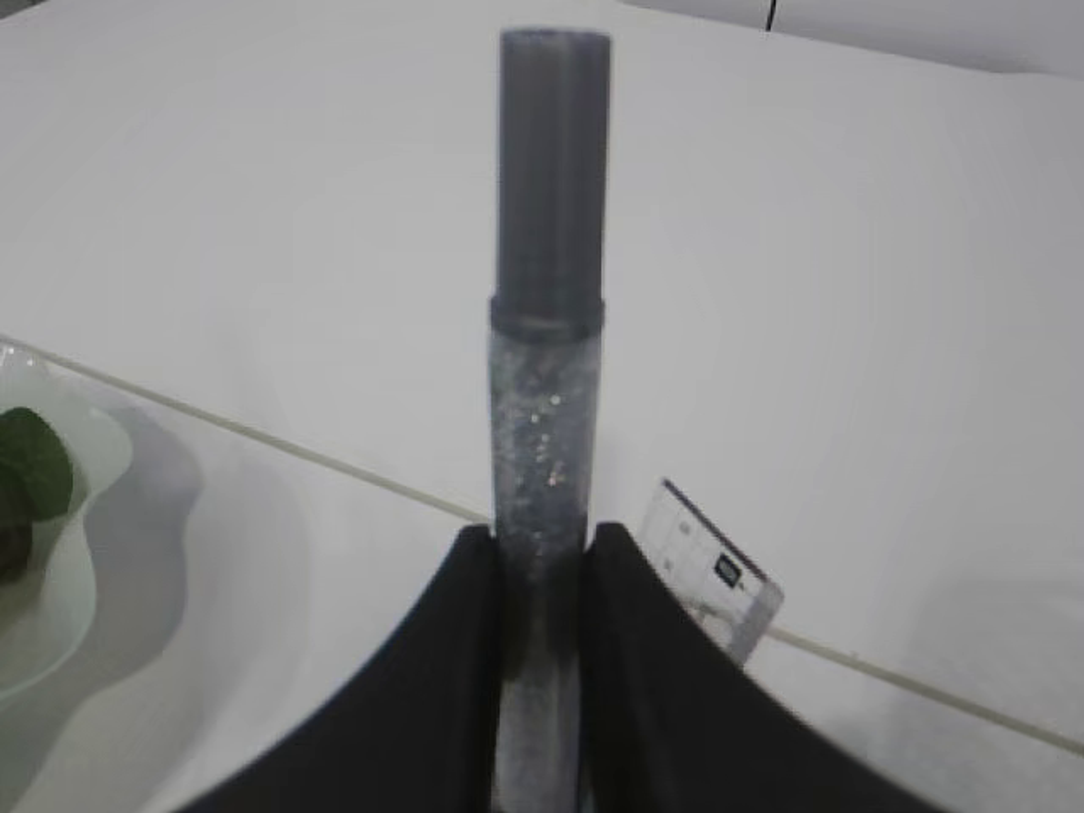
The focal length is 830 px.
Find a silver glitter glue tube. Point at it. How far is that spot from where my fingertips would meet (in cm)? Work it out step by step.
Where the fingertips would meet: pixel (537, 549), depth ≈ 12.1 cm
Silver glitter glue tube: pixel (554, 71), depth ≈ 8.4 cm
Forward = object depth − fingertip depth = 8.4 − 12.1 = -3.7 cm
Right of the fingertips ≈ 0.2 cm
Down from the fingertips ≈ -5.6 cm
Total distance = √(forward² + right² + down²) = √((-3.7)² + 0.2² + (-5.6)²) = 6.7 cm
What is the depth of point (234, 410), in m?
0.373
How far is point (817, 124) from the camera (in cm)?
57.9
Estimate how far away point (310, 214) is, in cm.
48.9
